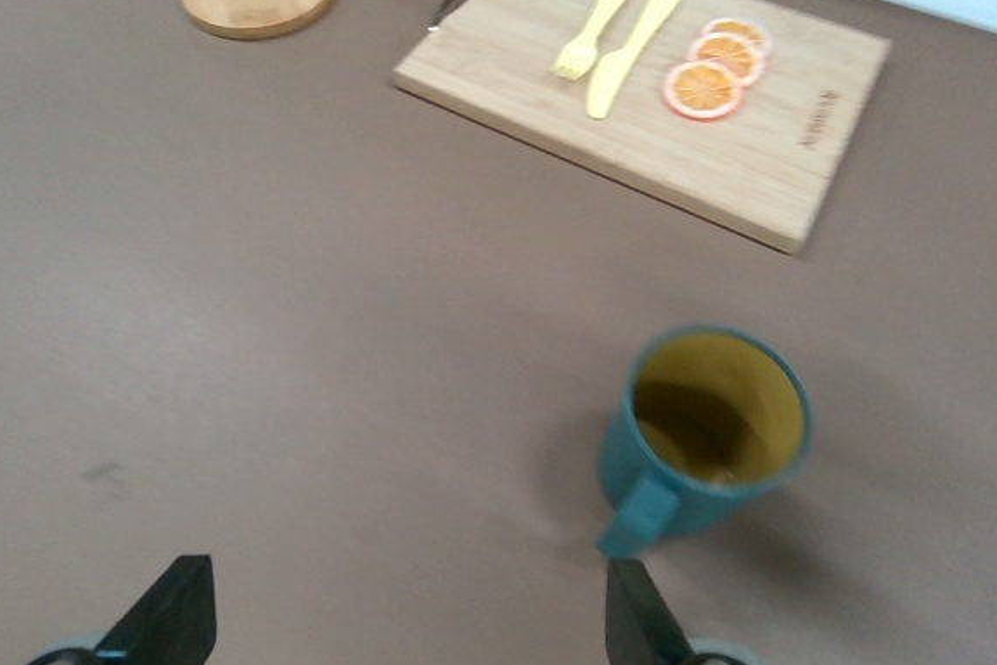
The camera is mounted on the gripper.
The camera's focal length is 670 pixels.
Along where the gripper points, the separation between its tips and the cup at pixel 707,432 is 9 in.
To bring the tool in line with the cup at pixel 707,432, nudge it right.
